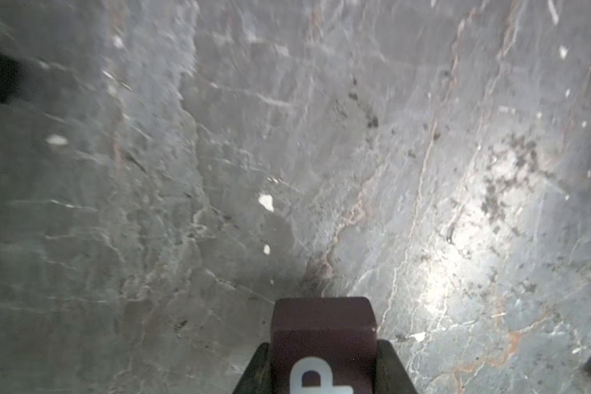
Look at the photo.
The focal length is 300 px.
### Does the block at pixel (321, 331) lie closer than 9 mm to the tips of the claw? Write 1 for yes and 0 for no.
0

